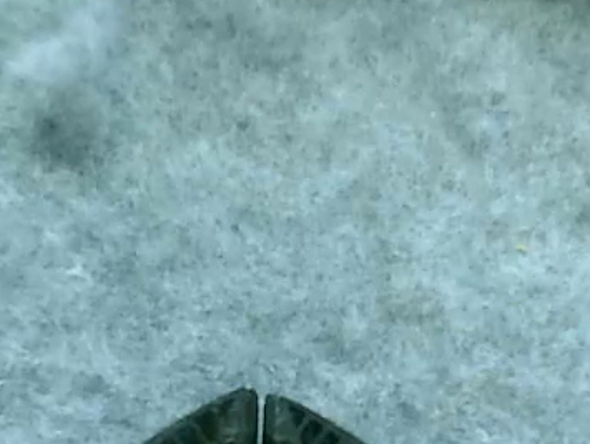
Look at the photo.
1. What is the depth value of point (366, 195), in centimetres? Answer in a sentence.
Relative to the camera, point (366, 195) sits at a depth of 14.2 cm.
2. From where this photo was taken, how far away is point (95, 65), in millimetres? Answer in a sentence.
The z-distance from the camera to point (95, 65) is 146 mm.
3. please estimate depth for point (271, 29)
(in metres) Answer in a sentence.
Point (271, 29) sits 0.148 m from the camera.
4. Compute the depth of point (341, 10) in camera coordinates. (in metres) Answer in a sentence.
The z-distance from the camera to point (341, 10) is 0.149 m.
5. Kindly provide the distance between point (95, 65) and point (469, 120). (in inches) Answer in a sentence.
Point (95, 65) and point (469, 120) are 2.8 in apart.
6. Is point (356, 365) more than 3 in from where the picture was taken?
yes
